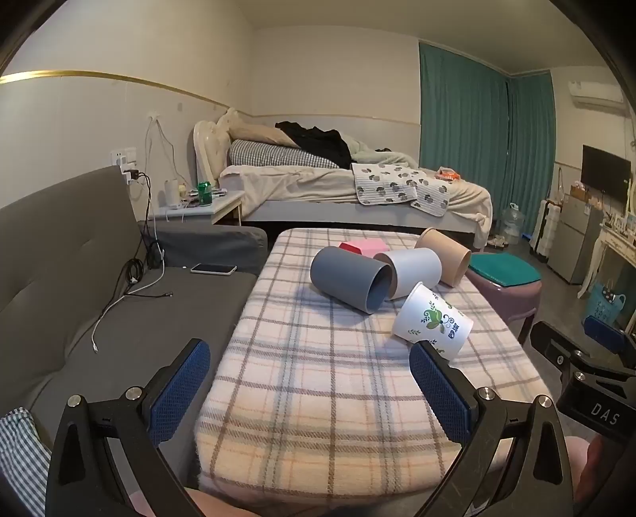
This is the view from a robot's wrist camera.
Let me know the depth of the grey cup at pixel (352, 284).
29.2 cm

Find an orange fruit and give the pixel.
Not in view

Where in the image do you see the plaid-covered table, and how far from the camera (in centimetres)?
(318, 398), 19.6 cm

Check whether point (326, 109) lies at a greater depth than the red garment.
Not visible

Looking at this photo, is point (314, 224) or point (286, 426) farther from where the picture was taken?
Point (314, 224)

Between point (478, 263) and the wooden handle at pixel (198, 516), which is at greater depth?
Not in view

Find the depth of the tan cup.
35.7 cm

